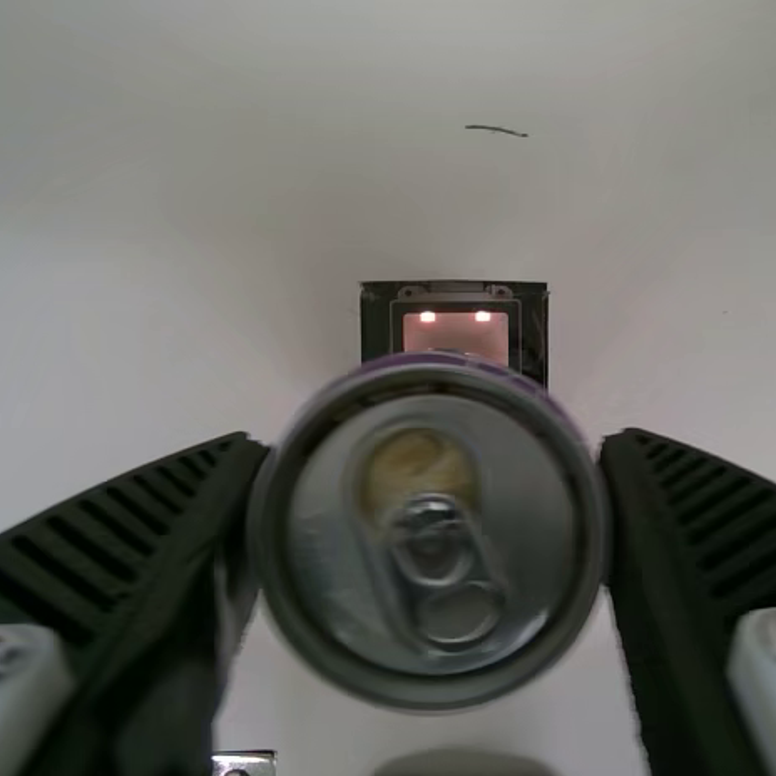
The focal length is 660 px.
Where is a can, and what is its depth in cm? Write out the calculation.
Pixel: (427, 514)
Edges: (281, 631), (577, 434)
Size in pixels = √((577 - 281)² + (631 - 434)²) = 356 px
Real size ≈ 5.6 cm
Distance = focal length · real size / size in pixels = 660 · 5.6 / 356 = 10.4 cm
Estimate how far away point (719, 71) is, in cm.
24.2
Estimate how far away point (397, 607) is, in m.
0.103
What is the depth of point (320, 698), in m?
0.258
